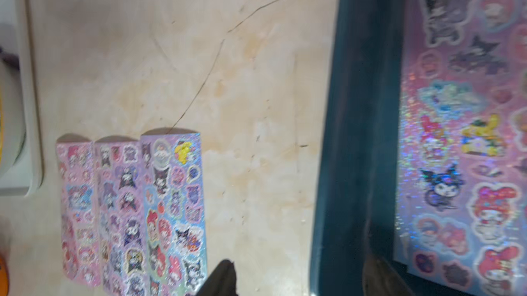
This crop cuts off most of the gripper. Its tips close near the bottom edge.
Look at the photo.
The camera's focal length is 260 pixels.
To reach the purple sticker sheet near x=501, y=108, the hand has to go right.
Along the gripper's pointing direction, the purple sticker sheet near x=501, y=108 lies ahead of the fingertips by 6.9 cm.
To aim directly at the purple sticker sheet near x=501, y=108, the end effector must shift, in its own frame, up.
